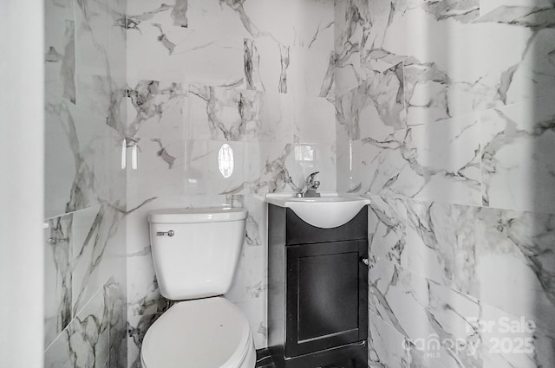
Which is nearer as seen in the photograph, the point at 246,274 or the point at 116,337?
the point at 116,337

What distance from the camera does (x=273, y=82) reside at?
1.58 metres

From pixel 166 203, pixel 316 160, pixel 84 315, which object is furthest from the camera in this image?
pixel 316 160

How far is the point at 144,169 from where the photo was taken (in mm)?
1375

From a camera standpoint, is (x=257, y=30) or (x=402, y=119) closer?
(x=402, y=119)

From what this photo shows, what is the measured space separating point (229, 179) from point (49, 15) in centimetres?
97

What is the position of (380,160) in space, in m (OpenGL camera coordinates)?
(0.50, 0.11, -1.30)

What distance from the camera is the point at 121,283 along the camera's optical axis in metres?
1.28

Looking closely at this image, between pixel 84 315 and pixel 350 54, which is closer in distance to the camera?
pixel 84 315

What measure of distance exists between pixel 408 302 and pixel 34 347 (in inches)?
47.8

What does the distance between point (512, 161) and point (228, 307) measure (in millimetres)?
1122

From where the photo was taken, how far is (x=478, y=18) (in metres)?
0.84

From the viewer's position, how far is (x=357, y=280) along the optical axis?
4.51 ft

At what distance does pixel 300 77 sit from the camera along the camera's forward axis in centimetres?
163

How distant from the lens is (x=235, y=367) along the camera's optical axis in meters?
0.80

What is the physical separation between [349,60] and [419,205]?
37.2 inches

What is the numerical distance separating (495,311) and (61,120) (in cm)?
133

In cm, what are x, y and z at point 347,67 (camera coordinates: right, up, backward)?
(41, 68, -157)

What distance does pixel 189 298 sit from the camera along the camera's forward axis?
1.26 meters

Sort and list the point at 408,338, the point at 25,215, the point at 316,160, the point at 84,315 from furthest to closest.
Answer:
the point at 316,160, the point at 408,338, the point at 84,315, the point at 25,215

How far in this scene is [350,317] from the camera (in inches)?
53.7

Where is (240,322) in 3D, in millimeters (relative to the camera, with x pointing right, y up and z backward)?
(-139, -522, -1013)

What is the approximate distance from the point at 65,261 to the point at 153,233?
48cm
